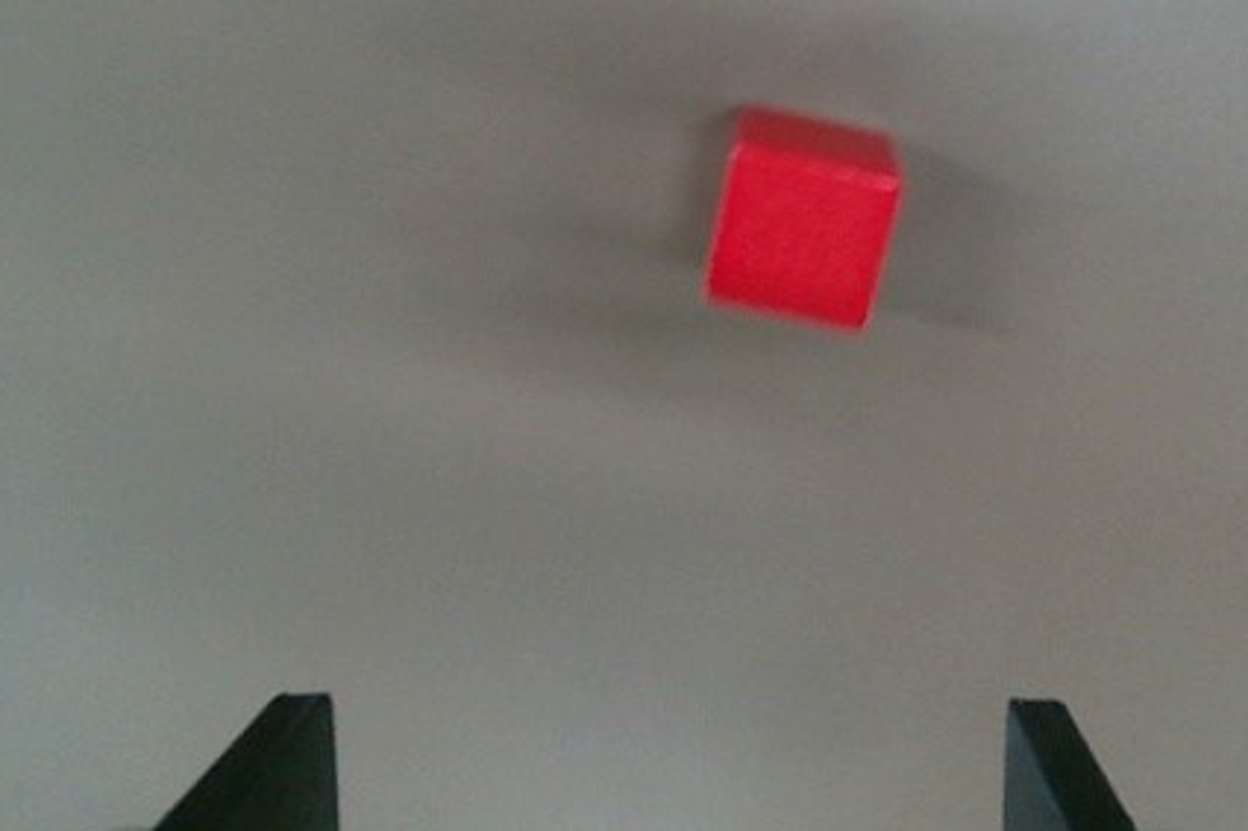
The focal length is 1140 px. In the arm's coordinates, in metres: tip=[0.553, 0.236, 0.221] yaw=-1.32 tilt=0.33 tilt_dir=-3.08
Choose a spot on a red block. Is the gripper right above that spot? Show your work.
Red block: pixel (811, 186)
Where the gripper would land: (746, 269)
Gap right in the image ~ 0.019 m
Gap up in the image ~ 0.024 m
Image right, in the arm's axes = (cos(yaw), sin(yaw)) = (cos(-1.32), sin(-1.32)) = (0.248, -0.969)
Image up, in the arm's axes = (-sin(yaw), cos(yaw)) = (0.969, 0.248)
Move = gap right * image right + gap up * image up = 0.019 * (0.248, -0.969) + 0.024 * (0.969, 0.248) = (0.028, -0.012) m
Target = tip + move = (0.553, 0.236) + (0.028, -0.012) = (0.581, 0.224) m
Length of the move = sqrt(0.028**2 + (-0.012)**2) = 0.030 m
Lined up (within 0.02 m)? 0.030 >= 0.02, so no
